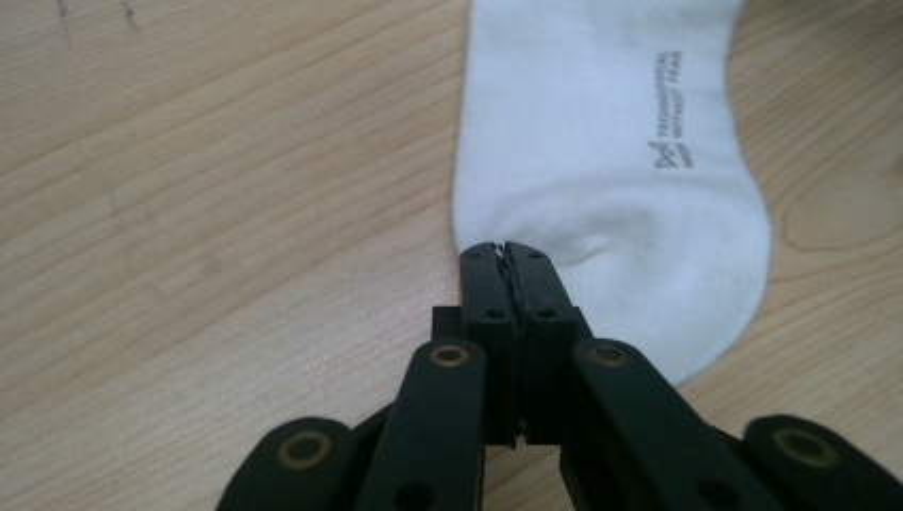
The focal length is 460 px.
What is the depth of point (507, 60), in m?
0.148
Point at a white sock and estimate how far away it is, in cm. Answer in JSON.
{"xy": [603, 177], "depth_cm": 11.9}
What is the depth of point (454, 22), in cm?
15.5
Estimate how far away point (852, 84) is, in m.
0.143
